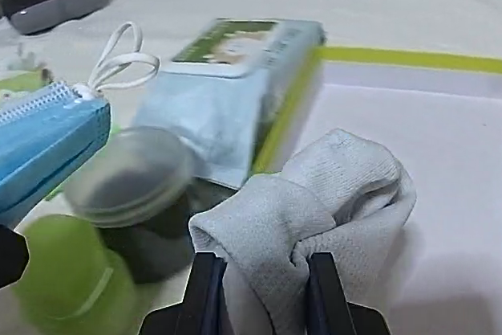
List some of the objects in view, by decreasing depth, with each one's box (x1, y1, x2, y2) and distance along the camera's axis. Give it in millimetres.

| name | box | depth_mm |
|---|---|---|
| wet wipes pack | [134, 19, 324, 189] | 289 |
| clear plastic container | [63, 127, 195, 284] | 239 |

